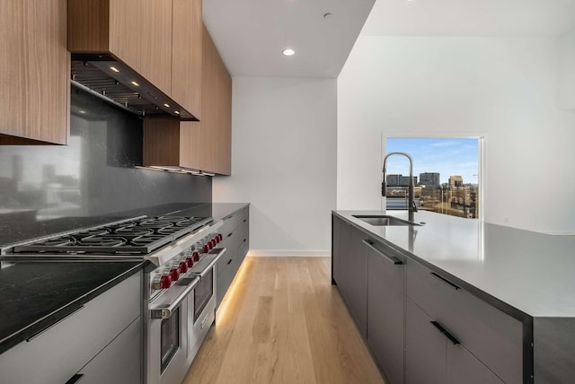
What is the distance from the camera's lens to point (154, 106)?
6.46 feet

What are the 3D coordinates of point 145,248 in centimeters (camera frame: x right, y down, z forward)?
(-57, 23, 119)

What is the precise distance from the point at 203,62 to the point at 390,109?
4019 millimetres

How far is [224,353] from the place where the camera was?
6.49ft

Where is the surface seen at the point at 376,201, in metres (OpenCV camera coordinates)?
(1.72, 0.18, 5.77)

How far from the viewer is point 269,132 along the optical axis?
15.1 ft

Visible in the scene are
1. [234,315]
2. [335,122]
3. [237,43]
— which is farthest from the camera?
[335,122]

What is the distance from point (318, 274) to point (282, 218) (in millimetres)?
1181

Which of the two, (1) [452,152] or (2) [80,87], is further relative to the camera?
(1) [452,152]

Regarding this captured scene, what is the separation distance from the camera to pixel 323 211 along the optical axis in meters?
4.61

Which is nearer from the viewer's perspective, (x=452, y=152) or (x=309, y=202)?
(x=309, y=202)

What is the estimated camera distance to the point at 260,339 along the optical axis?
2150 millimetres

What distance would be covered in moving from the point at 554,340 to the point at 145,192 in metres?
2.48

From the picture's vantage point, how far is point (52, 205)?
56.7 inches

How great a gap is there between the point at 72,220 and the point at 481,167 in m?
6.69

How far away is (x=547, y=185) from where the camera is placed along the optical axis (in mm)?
6059

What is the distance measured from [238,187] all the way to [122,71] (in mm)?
3320

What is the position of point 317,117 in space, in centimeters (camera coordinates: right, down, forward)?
(46, -113, 458)

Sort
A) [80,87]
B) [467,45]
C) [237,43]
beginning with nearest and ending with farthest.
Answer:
1. [80,87]
2. [237,43]
3. [467,45]

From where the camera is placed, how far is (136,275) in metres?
1.08

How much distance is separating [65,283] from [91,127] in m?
1.23

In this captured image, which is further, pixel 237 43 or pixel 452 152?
pixel 452 152

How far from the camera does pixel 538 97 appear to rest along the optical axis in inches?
237
